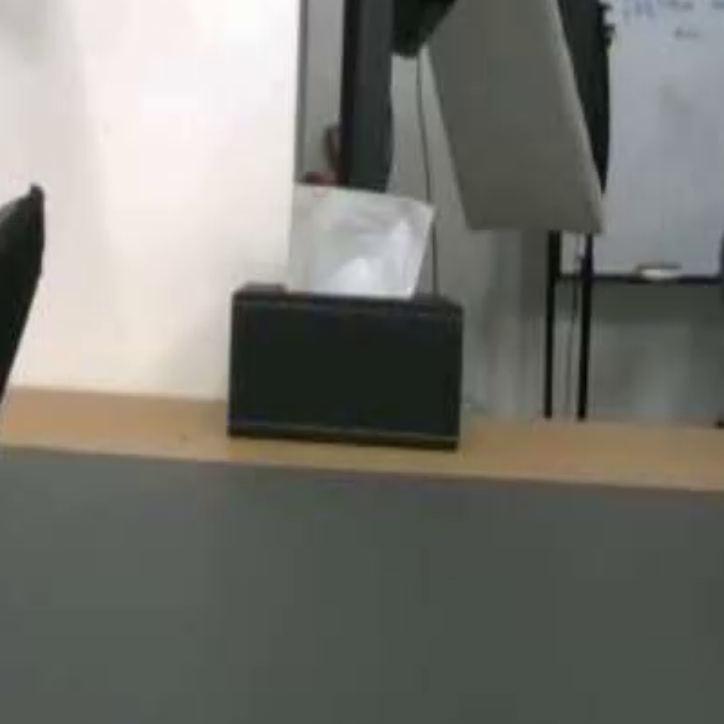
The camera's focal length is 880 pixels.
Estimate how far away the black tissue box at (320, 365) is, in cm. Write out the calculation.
True size: about 19.6 cm
Edges: (230, 360), (459, 375)
Size in the image = sqrt((459 - 230)^2 + (375 - 360)^2) = 229 px
Depth = focal length * true size / size in the image = 880 * 19.6 / 229 = 75.3 cm
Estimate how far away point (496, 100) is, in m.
2.102
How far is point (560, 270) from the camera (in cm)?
299.0
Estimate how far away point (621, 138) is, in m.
2.961
